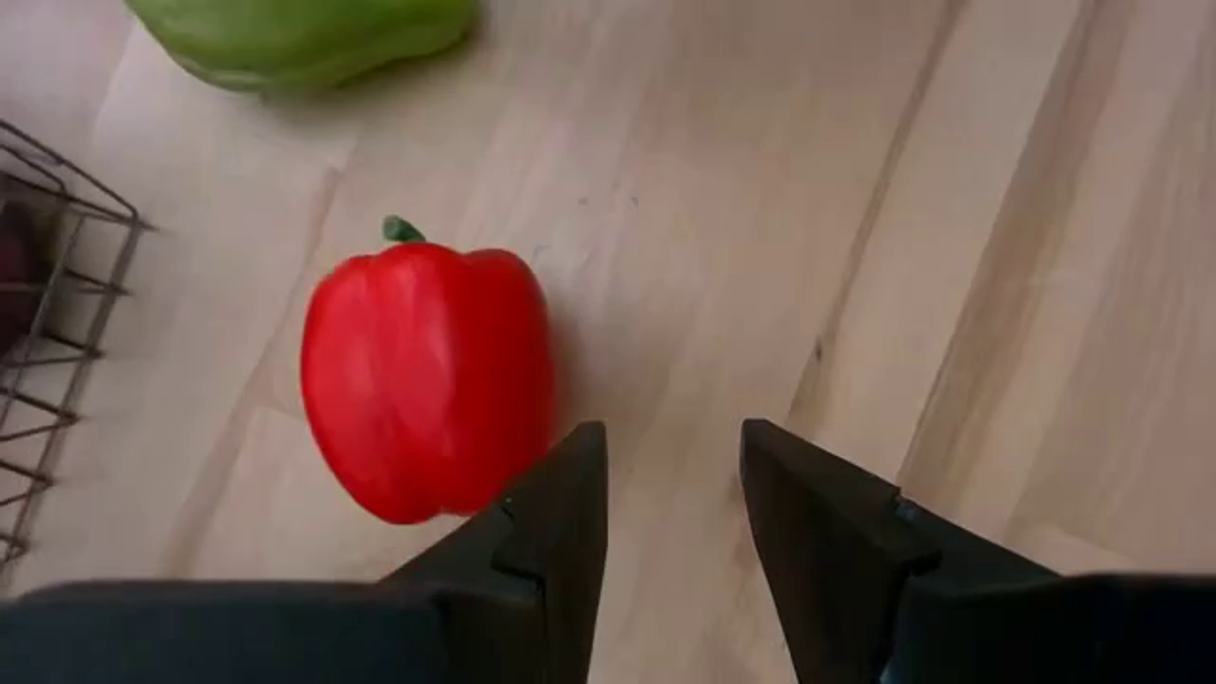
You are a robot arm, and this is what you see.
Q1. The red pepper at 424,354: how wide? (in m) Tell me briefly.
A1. Best guess: 0.07m.

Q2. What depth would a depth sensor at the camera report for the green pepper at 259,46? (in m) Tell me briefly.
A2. Close to 0.19m.

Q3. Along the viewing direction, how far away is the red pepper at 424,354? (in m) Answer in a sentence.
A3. The depth is 0.16m.

